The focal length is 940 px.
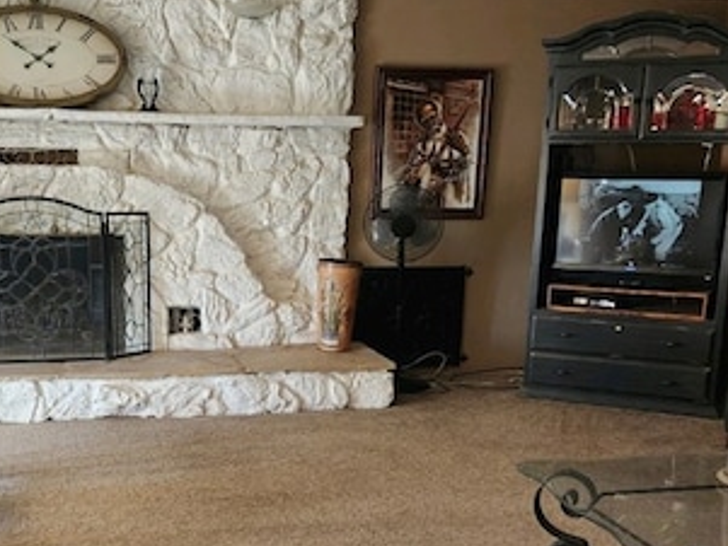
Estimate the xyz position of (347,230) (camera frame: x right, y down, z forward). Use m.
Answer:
(-0.11, -0.23, 5.36)

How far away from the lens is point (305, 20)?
5124 millimetres

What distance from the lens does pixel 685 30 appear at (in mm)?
4848

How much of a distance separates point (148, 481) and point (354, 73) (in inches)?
106

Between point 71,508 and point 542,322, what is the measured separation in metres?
2.77

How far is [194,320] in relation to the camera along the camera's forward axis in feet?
16.5

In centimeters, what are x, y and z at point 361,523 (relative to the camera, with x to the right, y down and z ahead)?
(-1, 86, 318)

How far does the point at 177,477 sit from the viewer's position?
3580 millimetres

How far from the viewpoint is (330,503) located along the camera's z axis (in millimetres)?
3361

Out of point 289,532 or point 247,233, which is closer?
point 289,532

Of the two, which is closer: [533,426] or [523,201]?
[533,426]

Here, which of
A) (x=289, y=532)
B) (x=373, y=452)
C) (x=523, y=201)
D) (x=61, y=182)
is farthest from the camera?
(x=523, y=201)

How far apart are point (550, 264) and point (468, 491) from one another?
6.16 ft

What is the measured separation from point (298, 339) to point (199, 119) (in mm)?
1298

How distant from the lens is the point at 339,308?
500 cm

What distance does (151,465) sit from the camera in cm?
371

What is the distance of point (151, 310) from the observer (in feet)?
16.1

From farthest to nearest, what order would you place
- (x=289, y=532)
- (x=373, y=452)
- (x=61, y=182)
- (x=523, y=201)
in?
(x=523, y=201)
(x=61, y=182)
(x=373, y=452)
(x=289, y=532)

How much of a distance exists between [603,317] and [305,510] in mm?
2296

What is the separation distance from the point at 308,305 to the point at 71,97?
1659 mm

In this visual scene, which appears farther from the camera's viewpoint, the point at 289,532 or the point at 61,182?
the point at 61,182

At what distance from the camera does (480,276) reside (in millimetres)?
5597

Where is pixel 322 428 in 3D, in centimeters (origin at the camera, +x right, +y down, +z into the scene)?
(-20, 73, 435)
